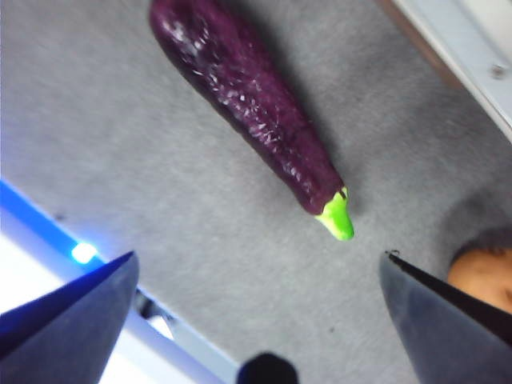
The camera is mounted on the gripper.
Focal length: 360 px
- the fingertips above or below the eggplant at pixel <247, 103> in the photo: below
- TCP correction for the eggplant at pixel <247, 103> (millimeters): 8 to the left, 46 up
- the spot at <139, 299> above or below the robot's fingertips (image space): below
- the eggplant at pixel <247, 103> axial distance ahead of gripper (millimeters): 87
